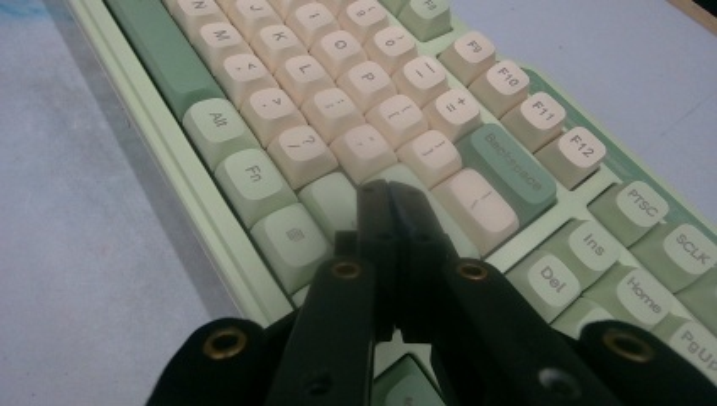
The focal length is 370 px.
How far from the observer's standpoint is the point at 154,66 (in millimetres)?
127

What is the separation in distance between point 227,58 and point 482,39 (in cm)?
10.0

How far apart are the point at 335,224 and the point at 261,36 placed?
83 millimetres

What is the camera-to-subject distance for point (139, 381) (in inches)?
4.06

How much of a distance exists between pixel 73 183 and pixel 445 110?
0.134 m

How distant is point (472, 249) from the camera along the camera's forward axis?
0.370ft

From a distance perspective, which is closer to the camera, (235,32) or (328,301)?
(328,301)

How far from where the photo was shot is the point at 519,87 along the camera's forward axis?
13.9 cm

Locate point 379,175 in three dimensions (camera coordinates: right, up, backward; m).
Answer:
(0.007, 0.009, -0.119)

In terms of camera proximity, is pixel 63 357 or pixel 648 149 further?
pixel 648 149

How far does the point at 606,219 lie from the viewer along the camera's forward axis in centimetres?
12.5

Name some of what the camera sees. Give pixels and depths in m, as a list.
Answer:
- keyboard (355, 119): 0.128 m

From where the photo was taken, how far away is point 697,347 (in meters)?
0.104

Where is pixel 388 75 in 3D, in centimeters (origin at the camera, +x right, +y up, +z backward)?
(1.2, 4.9, -14.2)

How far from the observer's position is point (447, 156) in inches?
4.91

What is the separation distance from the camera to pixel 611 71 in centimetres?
23.0

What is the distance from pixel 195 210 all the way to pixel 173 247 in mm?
22

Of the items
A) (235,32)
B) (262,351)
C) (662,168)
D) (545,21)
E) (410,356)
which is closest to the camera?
(262,351)
